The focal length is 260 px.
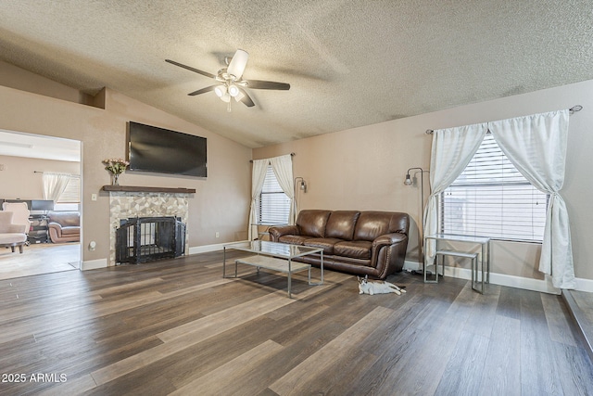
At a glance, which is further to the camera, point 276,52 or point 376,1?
point 276,52

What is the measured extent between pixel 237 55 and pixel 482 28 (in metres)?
2.37

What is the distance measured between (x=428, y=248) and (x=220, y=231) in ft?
14.7

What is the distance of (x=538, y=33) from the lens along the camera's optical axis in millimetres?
2443

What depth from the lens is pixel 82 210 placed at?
4340 millimetres

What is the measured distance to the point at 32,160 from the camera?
7941 millimetres

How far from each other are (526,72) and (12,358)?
542cm

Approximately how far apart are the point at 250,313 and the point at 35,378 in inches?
59.5

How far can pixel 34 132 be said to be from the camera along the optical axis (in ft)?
12.9

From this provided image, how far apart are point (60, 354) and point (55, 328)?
1.84 feet

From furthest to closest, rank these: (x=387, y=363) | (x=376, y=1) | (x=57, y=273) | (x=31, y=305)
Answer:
(x=57, y=273)
(x=31, y=305)
(x=376, y=1)
(x=387, y=363)

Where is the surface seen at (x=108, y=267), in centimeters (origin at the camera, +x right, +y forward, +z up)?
(-322, 450, -119)

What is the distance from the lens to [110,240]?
464cm

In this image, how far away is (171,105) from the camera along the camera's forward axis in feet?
16.4

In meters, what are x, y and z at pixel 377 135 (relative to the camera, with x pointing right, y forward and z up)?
(1.46, 4.73, 1.12)

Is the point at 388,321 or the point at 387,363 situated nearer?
the point at 387,363

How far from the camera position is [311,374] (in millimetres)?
1682

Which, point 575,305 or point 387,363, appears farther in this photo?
point 575,305

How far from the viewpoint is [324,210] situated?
5285 millimetres

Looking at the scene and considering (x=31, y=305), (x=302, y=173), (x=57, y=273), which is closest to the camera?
(x=31, y=305)

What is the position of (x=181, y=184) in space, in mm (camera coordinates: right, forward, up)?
(-2464, 5590, 297)

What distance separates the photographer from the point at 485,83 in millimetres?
3268

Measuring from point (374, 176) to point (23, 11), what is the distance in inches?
201
